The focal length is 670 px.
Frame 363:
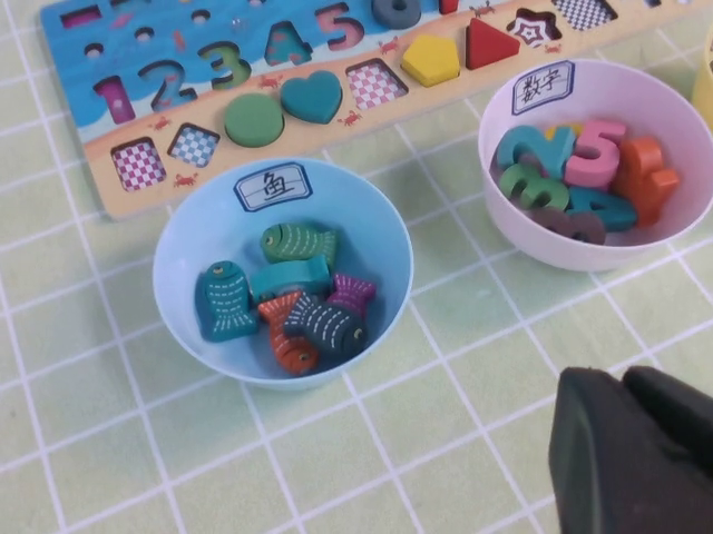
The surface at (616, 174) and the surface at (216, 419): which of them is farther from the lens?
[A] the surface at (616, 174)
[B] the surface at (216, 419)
A

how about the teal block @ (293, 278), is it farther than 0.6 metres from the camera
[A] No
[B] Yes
A

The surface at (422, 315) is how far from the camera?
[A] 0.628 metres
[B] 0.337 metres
B

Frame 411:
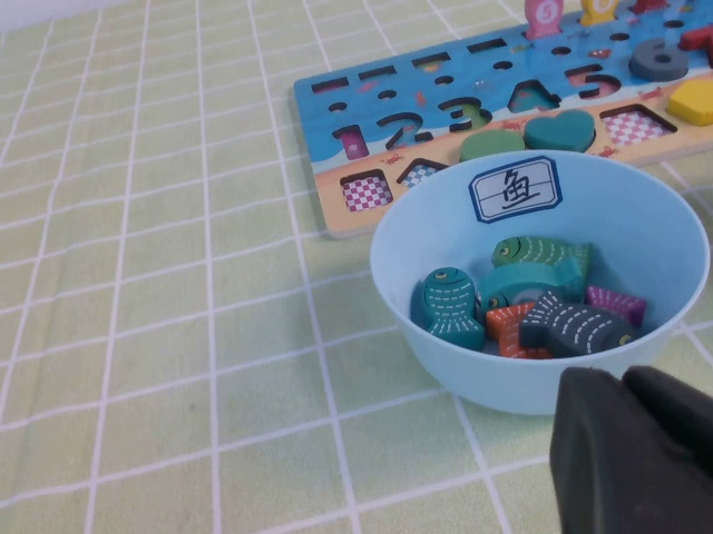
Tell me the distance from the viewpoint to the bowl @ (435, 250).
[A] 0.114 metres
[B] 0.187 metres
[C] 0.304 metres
C

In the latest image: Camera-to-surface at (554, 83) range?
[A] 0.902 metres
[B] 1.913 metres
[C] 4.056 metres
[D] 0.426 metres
D

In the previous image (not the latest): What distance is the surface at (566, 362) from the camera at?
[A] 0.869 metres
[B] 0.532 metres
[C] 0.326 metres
C

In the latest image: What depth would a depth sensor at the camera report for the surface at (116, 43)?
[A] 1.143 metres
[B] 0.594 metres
B

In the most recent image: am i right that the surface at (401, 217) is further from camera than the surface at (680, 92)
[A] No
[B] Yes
A

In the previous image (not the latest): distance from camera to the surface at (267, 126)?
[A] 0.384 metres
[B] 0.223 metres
A

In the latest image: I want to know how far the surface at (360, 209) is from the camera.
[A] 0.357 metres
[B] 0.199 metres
A

